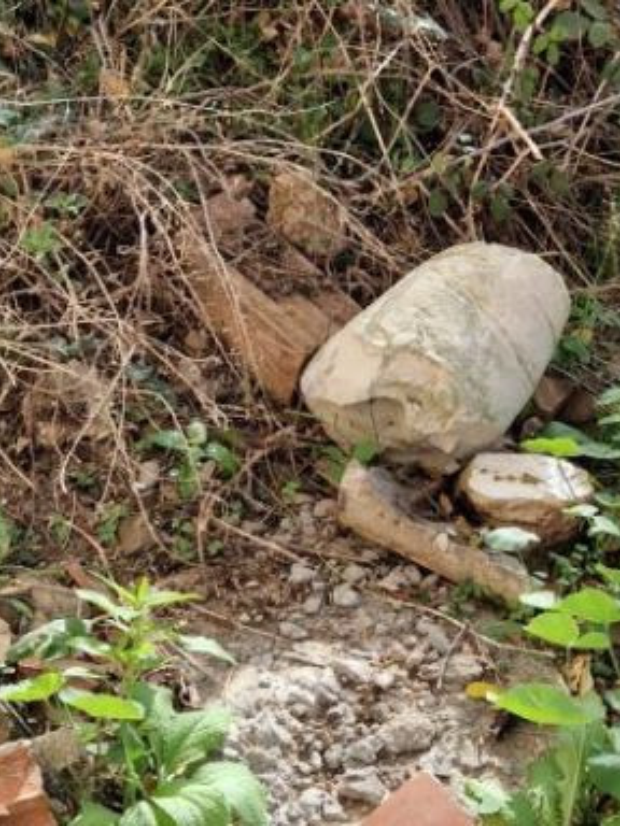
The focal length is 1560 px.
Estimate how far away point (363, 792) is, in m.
2.346
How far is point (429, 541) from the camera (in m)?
2.822
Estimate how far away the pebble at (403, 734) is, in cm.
246.1
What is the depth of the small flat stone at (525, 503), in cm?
285.5
